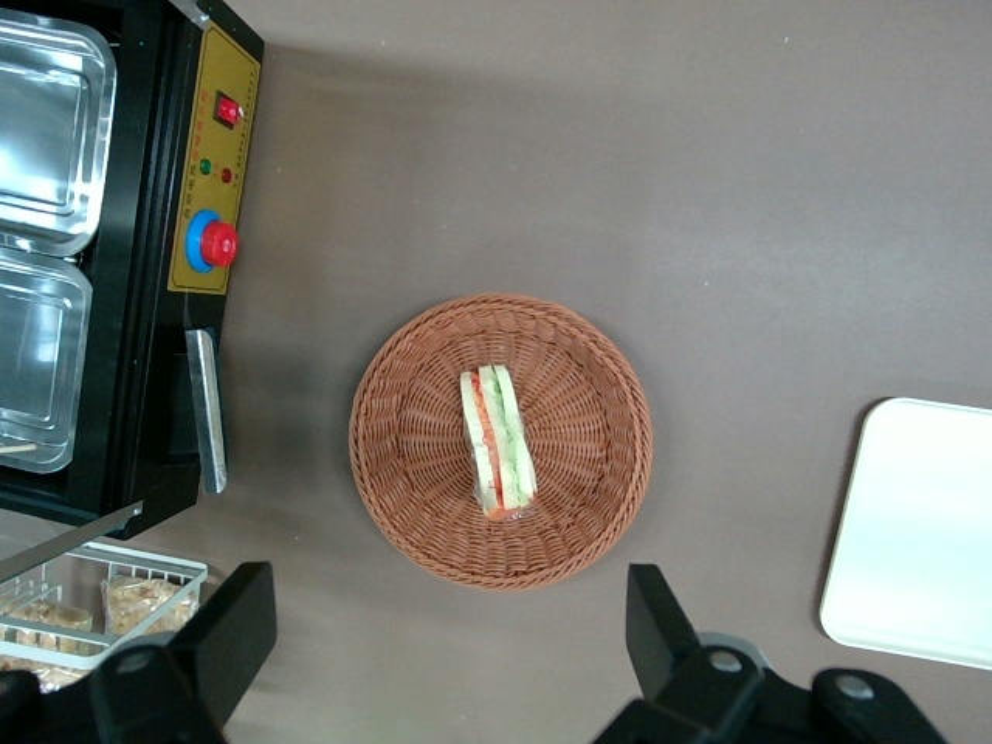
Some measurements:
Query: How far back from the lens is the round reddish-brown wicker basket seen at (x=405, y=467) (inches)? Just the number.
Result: 25.1
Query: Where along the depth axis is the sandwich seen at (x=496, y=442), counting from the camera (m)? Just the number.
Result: 0.540
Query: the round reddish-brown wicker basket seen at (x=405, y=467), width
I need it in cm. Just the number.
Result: 29.4
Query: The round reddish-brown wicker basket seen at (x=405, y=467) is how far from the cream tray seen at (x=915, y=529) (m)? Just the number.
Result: 0.522
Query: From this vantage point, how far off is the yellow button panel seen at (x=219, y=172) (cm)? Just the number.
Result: 55.9
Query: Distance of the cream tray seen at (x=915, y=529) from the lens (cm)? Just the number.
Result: 60.0
